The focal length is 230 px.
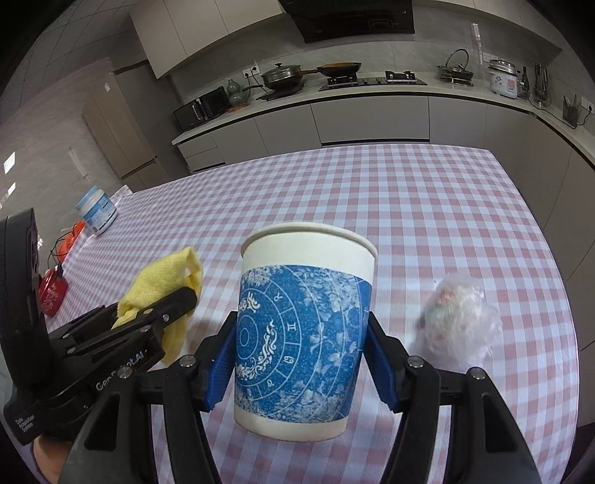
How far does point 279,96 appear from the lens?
1416 mm

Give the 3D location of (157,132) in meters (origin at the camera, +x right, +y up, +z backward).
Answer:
(-1.363, 1.192, -1.644)

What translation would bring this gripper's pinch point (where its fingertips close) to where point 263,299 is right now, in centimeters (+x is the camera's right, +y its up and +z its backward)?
(-1.5, 2.0, 4.2)

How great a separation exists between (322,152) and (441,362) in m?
0.42

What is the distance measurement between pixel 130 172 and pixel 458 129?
3.00 m

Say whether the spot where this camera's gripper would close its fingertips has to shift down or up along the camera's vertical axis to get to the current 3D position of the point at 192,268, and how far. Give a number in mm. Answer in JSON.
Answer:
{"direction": "up", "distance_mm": 27}

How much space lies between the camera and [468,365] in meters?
0.12

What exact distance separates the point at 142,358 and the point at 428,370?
13.1 centimetres

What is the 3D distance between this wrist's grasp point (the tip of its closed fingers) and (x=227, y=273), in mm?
178

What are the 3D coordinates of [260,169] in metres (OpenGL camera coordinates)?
(-0.081, 0.185, -0.453)

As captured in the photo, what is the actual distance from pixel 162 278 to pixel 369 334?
0.14m

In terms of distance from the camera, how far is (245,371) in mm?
83

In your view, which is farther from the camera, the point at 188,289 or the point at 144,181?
the point at 144,181

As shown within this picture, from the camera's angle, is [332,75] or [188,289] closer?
[188,289]

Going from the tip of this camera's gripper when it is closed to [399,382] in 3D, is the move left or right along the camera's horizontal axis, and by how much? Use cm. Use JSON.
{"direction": "right", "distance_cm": 3.4}

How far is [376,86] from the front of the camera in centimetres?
106.2

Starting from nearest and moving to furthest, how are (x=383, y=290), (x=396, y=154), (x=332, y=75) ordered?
(x=383, y=290)
(x=396, y=154)
(x=332, y=75)

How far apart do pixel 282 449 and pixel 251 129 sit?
1.81m

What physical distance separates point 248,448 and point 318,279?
173 mm

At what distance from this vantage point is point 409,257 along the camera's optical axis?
8.75 inches

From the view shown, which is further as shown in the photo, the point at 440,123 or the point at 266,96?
the point at 266,96

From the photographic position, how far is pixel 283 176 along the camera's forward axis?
1.330 feet

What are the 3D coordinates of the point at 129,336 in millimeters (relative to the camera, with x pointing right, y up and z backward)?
(-92, -43, -93)

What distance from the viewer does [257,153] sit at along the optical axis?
1.68 m

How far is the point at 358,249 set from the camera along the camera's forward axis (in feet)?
0.31

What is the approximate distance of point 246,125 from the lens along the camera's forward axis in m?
1.50

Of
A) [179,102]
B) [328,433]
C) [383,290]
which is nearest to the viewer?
[328,433]
